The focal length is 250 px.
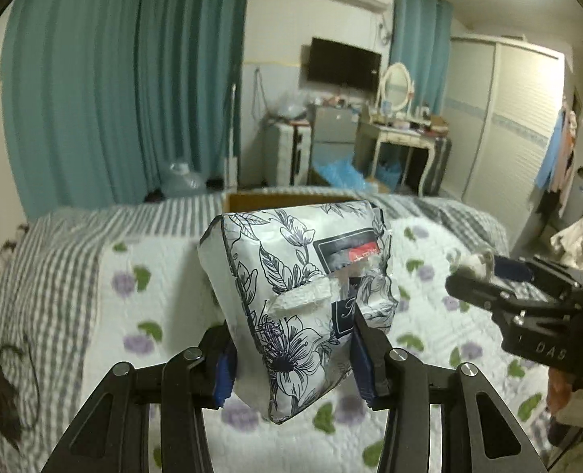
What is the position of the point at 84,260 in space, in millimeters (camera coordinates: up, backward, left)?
(-36, -304, 342)

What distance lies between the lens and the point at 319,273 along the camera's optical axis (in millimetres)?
88

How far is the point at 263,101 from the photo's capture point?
6.289 feet

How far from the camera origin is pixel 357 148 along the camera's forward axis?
223.0 centimetres

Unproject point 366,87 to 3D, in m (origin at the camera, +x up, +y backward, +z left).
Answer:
(1.438, -1.990, -0.709)

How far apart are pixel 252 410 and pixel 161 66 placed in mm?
2283

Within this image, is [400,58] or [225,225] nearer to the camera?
[225,225]

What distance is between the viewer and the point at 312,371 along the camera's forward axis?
85mm

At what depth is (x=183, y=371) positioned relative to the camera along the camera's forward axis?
0.208 feet

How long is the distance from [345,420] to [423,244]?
40.7 centimetres

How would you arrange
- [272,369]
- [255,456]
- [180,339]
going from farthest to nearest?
[180,339] → [255,456] → [272,369]

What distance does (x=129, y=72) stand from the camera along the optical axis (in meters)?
1.288

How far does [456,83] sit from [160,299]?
3213 mm

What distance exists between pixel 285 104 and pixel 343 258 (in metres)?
2.013

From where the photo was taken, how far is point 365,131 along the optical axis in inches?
82.89

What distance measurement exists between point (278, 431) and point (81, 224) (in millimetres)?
603

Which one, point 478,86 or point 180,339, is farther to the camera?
point 478,86

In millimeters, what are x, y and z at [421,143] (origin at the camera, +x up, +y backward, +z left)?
(910, -2050, -1251)

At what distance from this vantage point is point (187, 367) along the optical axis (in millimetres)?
65

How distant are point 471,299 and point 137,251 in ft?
1.484

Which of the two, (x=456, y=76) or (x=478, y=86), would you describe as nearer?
(x=478, y=86)

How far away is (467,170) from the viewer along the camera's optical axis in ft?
6.909

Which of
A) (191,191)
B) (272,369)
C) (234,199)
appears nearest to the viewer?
(272,369)
